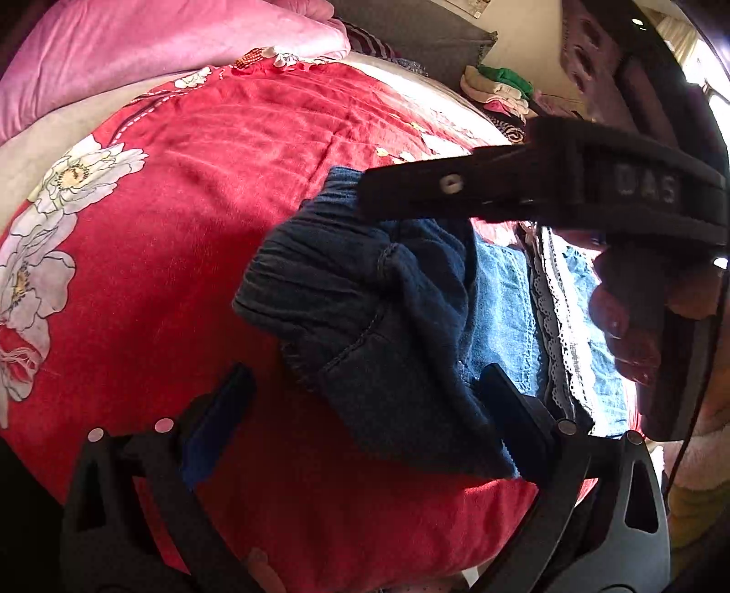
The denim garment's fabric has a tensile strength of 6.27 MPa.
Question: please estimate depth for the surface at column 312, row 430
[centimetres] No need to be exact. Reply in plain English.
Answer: 10 centimeters from the camera.

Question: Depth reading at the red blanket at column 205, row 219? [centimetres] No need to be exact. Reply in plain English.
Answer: Roughly 13 centimeters from the viewpoint.

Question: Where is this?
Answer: On a bed

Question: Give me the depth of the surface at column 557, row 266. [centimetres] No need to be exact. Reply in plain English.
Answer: Looks like 20 centimeters.

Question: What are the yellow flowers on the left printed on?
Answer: The flowers on the left are mostly white, not yellow, and they are printed on the red bedding.

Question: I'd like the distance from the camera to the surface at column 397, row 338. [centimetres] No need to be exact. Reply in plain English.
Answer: That's 7 centimeters.

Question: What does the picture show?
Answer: Black grippers, one of them held by a hand, are around denim clothing on a bed with floral bedding.

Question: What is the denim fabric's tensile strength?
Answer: 6.27 MPa

